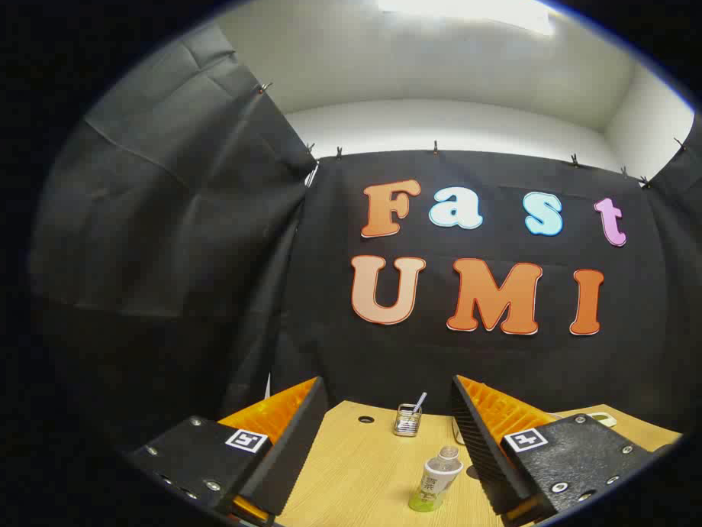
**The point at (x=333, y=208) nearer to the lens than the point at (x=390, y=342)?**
No.

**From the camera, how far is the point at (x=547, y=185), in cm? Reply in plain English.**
That's 85.5 cm.

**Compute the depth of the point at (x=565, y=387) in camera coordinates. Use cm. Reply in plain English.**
Roughly 54.8 cm.

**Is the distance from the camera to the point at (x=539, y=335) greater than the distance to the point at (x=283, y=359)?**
No.

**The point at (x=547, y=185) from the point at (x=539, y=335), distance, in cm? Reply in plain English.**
Best guess: 80.3 cm.

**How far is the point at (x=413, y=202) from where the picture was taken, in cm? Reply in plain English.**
The point at (x=413, y=202) sits about 105.3 cm away.

